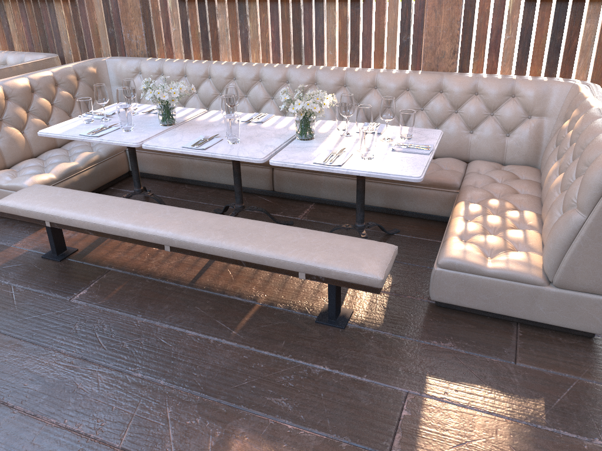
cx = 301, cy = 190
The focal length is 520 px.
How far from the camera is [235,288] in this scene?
282 centimetres

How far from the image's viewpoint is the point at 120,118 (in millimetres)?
3191

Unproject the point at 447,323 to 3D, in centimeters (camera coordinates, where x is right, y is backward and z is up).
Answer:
(70, -251, -64)

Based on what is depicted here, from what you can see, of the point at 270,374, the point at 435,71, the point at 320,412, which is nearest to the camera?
the point at 320,412

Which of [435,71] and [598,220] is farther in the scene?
[435,71]

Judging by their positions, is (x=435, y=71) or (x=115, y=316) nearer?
(x=115, y=316)

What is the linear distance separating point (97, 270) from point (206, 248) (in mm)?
913

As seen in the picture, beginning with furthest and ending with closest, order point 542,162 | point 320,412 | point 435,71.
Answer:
point 435,71 → point 542,162 → point 320,412

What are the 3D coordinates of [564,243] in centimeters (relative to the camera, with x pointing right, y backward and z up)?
(113, -224, -23)

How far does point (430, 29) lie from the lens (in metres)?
3.75

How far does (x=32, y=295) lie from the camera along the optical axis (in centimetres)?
281

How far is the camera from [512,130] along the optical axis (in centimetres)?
354

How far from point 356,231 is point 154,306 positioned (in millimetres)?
1357

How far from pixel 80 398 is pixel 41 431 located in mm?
185

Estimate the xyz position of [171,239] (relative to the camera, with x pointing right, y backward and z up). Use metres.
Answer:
(-0.64, -2.58, -0.24)

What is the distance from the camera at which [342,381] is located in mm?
2177

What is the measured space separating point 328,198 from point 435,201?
75cm

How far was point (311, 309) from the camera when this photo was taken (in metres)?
2.63

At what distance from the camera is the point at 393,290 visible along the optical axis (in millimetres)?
2766

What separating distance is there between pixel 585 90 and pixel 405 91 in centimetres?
116

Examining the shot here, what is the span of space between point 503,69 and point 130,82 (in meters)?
2.59

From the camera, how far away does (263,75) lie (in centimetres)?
418

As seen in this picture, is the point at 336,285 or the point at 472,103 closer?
the point at 336,285
